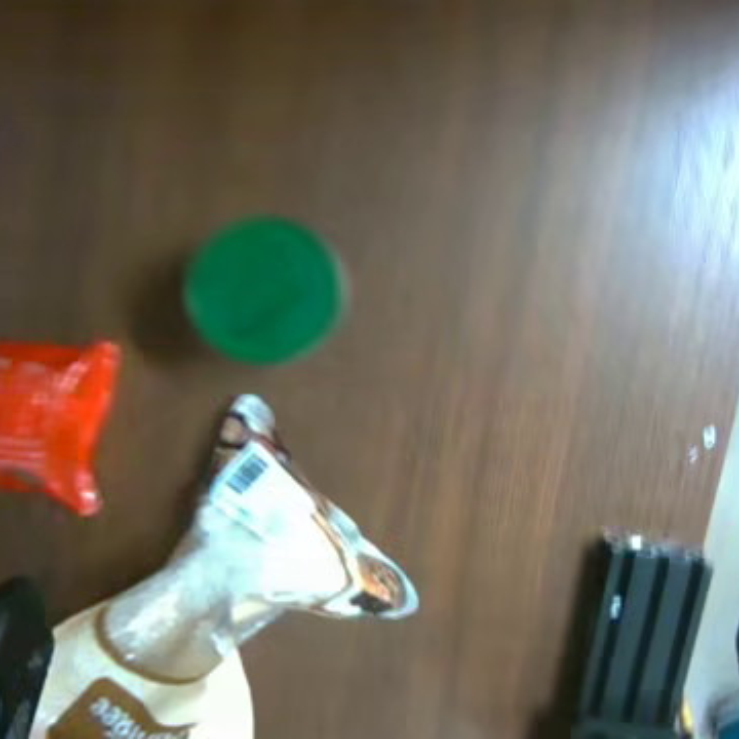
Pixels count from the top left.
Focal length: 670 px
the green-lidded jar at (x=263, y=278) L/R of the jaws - Left.
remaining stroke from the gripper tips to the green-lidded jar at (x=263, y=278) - 21.2 centimetres.
